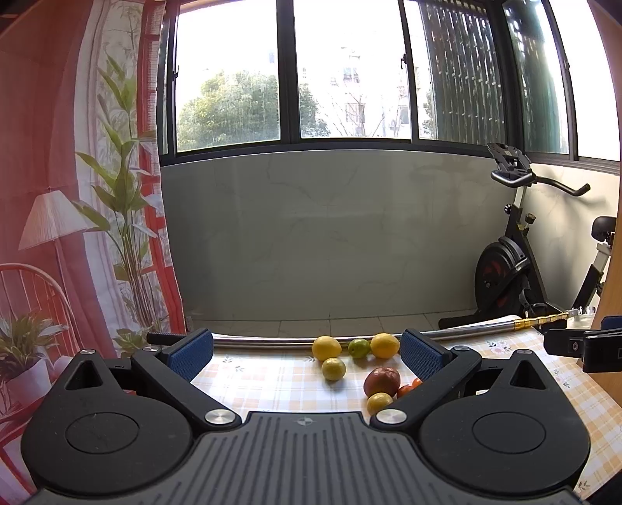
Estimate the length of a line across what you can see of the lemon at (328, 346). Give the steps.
Real size ~ 6.1 cm
Opposite edges: (311, 351), (339, 343)
Apparent size = sqrt((339 - 311)**2 + (351 - 343)**2) = 29 px
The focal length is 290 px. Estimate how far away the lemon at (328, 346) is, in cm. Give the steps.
Depth = focal length * real size / apparent size = 290 * 6.1 / 29 = 61.0 cm
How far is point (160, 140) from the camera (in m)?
1.609
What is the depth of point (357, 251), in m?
1.623
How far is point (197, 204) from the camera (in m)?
1.581
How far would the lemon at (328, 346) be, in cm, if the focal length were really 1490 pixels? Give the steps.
Depth = focal length * real size / apparent size = 1490 * 6.1 / 29 = 313.4 cm
